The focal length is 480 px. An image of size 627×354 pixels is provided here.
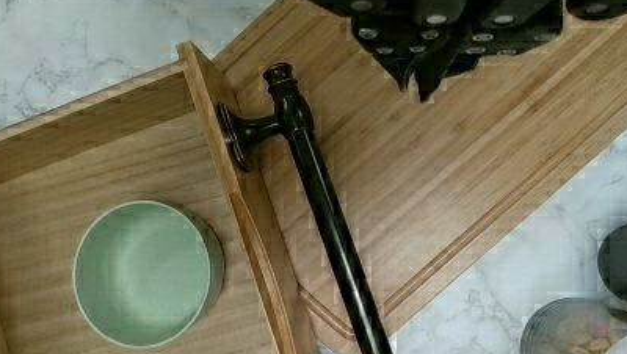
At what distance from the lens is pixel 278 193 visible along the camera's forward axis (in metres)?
0.435

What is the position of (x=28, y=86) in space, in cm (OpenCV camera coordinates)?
(-26.8, -8.5, 46.1)

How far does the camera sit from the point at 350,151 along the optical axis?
0.432m

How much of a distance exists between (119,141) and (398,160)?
9.86 inches

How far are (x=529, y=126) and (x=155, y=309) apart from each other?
1.175 ft

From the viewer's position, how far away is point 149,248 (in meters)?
0.425

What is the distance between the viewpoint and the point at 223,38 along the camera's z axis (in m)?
0.448

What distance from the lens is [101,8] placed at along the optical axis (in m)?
0.460

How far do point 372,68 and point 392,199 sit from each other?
12.0 centimetres

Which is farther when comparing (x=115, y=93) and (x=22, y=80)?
(x=22, y=80)

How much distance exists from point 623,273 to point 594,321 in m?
0.062

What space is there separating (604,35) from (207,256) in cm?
38.0

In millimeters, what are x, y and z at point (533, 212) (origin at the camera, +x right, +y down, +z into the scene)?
(192, 31, 421)

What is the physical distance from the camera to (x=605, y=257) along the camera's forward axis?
15.90 inches

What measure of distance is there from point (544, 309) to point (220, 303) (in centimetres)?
27.4

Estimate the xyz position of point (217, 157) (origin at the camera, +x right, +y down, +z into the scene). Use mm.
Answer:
(-68, -14, 343)

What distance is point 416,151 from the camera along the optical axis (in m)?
0.425

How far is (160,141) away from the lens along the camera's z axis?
435mm

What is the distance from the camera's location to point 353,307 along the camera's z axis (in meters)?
0.348
